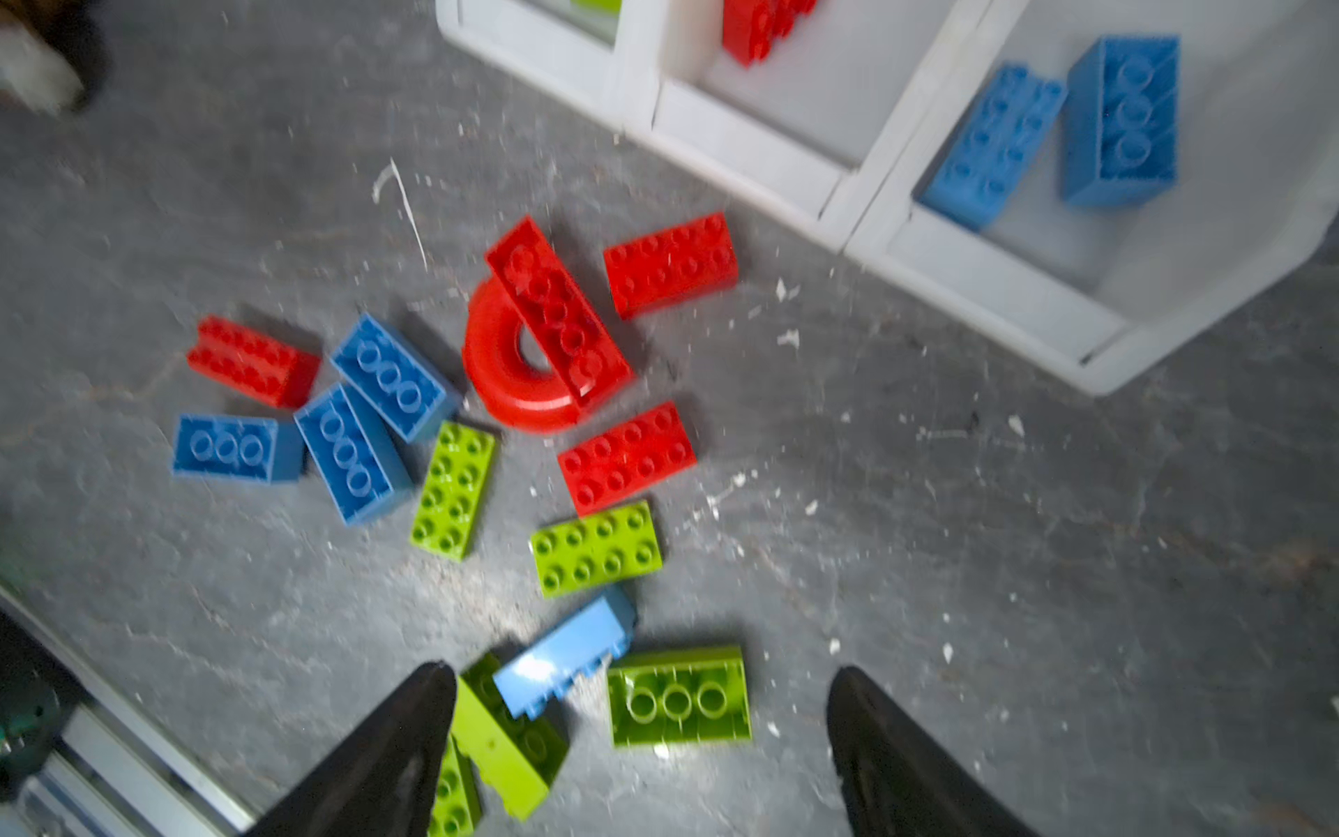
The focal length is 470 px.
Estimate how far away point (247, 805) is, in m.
0.259
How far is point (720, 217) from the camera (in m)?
0.231
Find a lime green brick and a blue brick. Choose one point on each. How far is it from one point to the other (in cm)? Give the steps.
Lime green brick: pixel (676, 692), depth ≈ 21.8 cm
Blue brick: pixel (374, 358), depth ≈ 25.6 cm
Offset in the image plane ≈ 22.2 cm
Depth offset = 25.6 - 21.8 = 3.8 cm
Straight-line distance = √(offset in the image plane² + depth offset²) = √(22.2² + 3.8²) = 22.5 cm
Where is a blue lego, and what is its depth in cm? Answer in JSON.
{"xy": [1123, 77], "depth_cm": 20.3}
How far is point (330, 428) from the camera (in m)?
0.251
